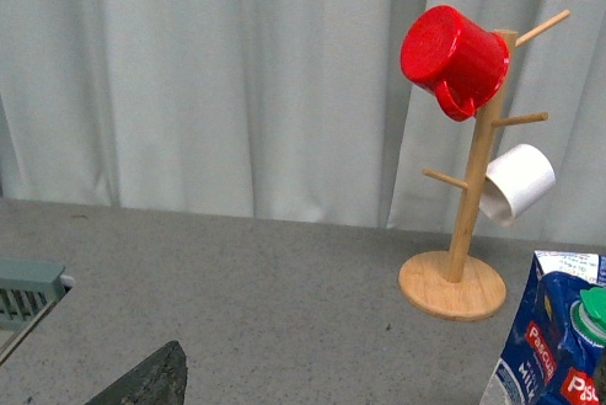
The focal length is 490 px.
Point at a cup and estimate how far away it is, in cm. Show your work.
Location: (455, 59)
Endpoints: (414, 22), (494, 94)
Span in the image = √((494 − 414)² + (94 − 22)²) = 108 px
Physical span ≈ 9.3 cm
Depth = focal length × physical span ÷ span in the image = 490 × 9.3 ÷ 108 = 42.2 cm
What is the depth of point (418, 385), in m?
0.468
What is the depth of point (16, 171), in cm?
72.0
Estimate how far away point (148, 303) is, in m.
0.549
